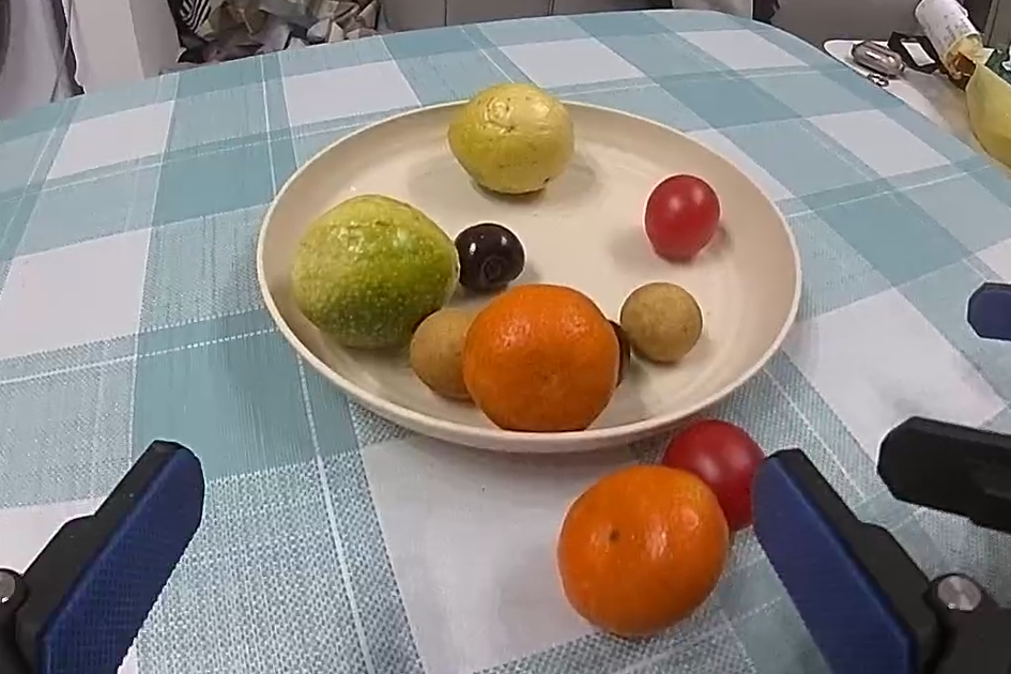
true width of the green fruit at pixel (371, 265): 2 in
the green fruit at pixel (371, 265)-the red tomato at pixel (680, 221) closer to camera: the green fruit
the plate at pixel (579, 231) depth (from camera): 11 in
